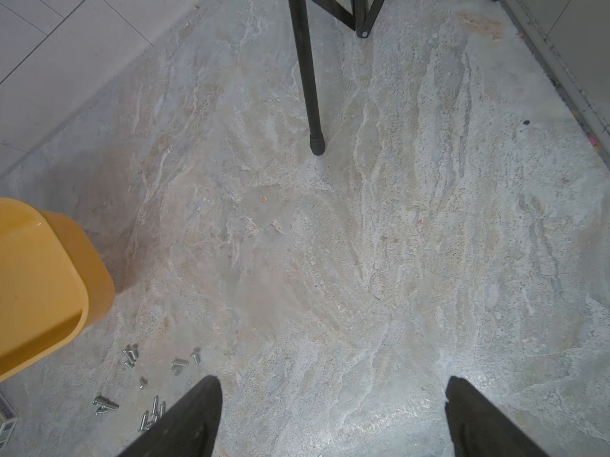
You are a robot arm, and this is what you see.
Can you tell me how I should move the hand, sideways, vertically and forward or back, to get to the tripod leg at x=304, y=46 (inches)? left: 1.0 inches, up: 5.1 inches, forward: 7.9 inches
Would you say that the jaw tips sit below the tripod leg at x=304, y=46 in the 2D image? yes
